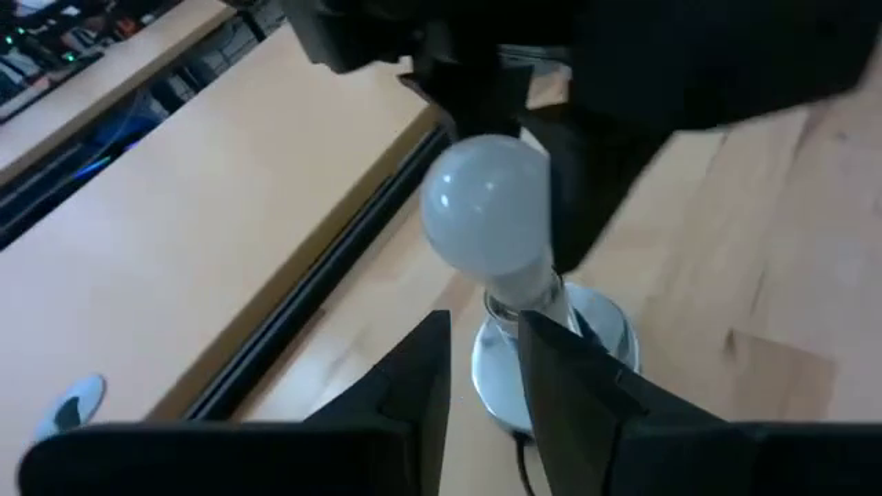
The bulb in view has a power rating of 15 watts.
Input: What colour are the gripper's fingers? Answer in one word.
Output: Black
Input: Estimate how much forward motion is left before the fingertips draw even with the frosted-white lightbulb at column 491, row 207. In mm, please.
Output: 55
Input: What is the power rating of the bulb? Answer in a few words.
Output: 15 watts
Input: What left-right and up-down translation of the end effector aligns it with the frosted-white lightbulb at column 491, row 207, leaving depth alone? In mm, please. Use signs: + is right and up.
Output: +6, +17
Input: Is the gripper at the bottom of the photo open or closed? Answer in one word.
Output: Open
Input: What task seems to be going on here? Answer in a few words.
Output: Screwing a bulb into a lamp base
